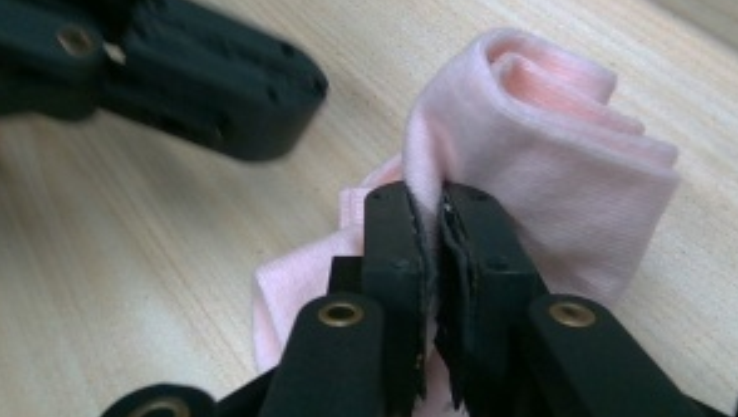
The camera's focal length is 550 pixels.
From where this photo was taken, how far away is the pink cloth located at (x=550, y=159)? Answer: 3.1 inches
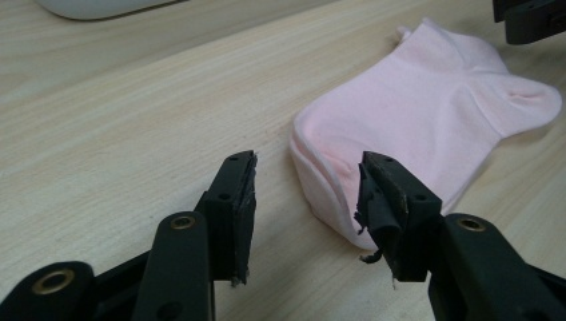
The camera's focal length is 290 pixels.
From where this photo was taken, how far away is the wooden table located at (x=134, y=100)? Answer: 5.7 inches
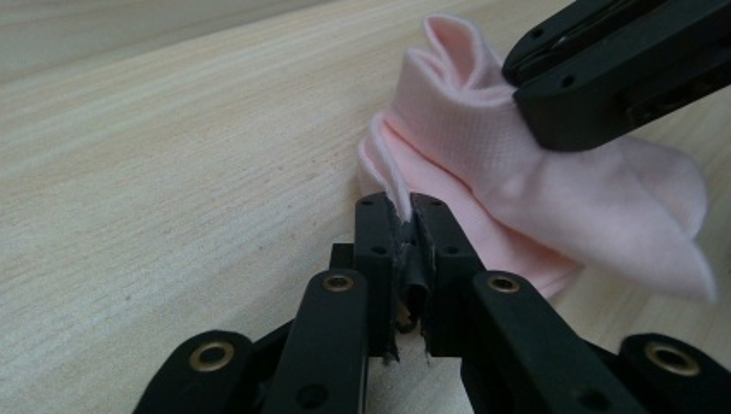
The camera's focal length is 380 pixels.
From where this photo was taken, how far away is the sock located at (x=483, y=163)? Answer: 4.1 inches
